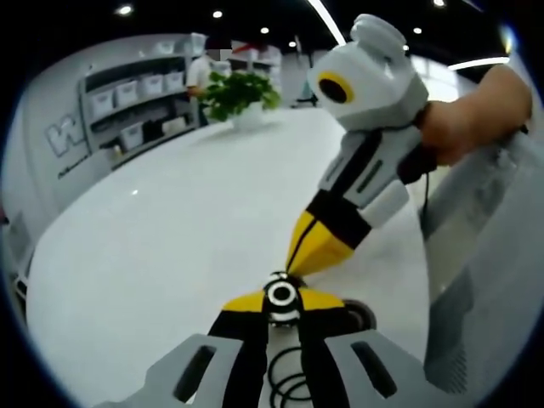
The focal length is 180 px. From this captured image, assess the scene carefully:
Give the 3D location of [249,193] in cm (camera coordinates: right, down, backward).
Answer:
(-4.5, -2.6, -28.7)

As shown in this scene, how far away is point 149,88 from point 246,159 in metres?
1.99

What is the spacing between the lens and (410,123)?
8.1 cm

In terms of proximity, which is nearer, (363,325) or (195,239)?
(363,325)

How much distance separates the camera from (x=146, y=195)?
333 millimetres

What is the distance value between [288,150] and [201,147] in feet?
1.20

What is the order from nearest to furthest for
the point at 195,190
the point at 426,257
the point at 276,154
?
1. the point at 426,257
2. the point at 195,190
3. the point at 276,154

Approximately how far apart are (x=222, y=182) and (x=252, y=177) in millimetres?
58

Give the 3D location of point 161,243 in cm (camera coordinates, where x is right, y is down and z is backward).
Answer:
(-15.8, 4.6, -20.6)

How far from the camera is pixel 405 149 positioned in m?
0.08

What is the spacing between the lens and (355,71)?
0.246ft

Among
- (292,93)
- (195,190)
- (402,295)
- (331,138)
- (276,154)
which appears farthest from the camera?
(292,93)

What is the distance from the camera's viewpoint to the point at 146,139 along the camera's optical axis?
1.69 meters

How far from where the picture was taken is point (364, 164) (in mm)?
125

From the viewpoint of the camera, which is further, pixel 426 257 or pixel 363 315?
pixel 426 257

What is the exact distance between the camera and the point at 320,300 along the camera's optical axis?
9.1 centimetres

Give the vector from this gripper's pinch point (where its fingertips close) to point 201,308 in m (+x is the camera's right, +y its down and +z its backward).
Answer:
(-0.071, 0.030, -0.017)

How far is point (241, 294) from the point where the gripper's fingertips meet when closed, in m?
0.05

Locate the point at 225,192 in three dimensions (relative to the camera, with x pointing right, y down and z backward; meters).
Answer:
(-0.088, -0.029, -0.297)

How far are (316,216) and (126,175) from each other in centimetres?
75.7

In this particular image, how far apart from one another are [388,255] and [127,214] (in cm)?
43.9

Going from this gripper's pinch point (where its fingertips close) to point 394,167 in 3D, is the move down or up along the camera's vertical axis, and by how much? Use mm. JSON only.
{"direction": "up", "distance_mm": 82}

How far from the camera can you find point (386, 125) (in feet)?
0.31

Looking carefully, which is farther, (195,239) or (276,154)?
(276,154)

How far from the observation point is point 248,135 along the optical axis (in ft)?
2.17

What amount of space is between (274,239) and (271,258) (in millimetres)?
27

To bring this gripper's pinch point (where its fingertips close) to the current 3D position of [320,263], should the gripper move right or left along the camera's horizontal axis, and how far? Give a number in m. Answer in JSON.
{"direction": "right", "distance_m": 0.025}
